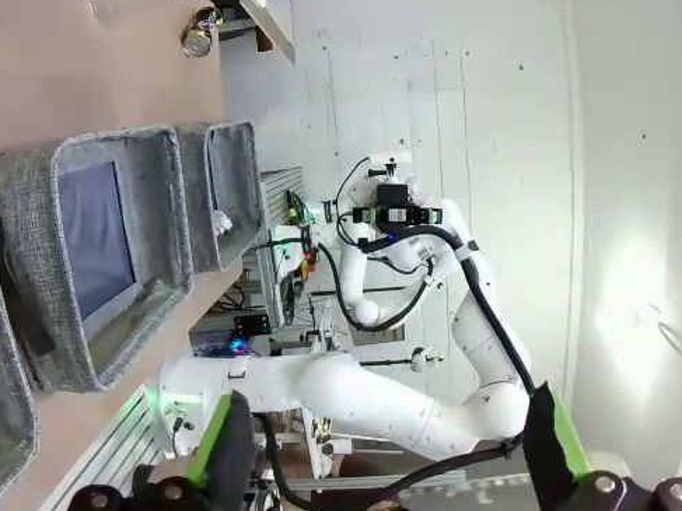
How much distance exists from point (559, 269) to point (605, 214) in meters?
0.716

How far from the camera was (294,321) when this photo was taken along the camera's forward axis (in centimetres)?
240.3

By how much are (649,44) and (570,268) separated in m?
1.888

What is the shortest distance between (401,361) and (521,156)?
67.76 inches

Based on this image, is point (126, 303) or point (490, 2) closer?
point (126, 303)

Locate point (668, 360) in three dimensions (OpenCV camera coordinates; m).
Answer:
(1.707, 0.541, 2.228)

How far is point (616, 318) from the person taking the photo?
2.867m

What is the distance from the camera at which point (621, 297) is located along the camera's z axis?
2.808m

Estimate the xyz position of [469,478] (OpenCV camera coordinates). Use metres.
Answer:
(1.015, 1.768, 3.683)

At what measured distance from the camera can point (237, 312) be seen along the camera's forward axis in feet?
7.010

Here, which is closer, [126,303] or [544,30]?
[126,303]

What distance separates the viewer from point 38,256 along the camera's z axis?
0.348 m

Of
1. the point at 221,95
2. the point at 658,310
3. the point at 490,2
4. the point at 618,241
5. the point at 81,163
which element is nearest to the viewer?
the point at 81,163

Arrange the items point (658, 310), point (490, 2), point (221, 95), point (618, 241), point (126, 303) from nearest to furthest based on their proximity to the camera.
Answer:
point (126, 303) < point (221, 95) < point (658, 310) < point (618, 241) < point (490, 2)

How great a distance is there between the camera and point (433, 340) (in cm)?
375.4

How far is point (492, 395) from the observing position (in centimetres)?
88.5

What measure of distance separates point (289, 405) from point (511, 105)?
3021 millimetres

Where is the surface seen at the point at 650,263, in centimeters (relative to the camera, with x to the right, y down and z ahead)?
(168.0, 3.7, 241.1)

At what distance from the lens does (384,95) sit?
11.000 feet

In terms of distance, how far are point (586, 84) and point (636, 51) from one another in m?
0.754

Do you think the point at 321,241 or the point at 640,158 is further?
the point at 640,158

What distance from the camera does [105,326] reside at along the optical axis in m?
0.535

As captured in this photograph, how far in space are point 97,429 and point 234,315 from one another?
163.3cm
